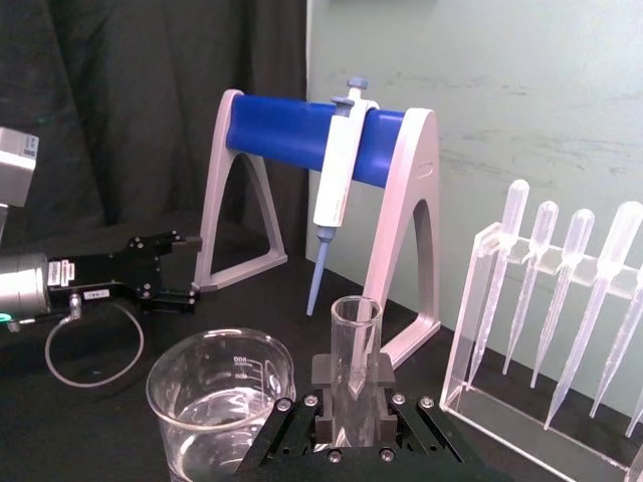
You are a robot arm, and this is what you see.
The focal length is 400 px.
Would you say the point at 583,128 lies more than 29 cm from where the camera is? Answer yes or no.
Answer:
Yes.
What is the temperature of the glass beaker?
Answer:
The temperature of the glass beaker cannot be determined from the photo.
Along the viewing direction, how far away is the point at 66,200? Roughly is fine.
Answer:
73 cm.
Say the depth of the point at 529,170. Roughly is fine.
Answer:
67 cm.
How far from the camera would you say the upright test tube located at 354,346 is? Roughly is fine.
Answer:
13 cm.
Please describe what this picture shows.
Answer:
The picture shows a black gripper holding a clear glass tube beside a glass beaker on a dark surface, with a pipette on a blue and white stand behind, a clear rack of plastic droppers on the right, and part of another robotic device on the left.
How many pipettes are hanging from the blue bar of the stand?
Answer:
There is one pipette hanging from the blue bar.
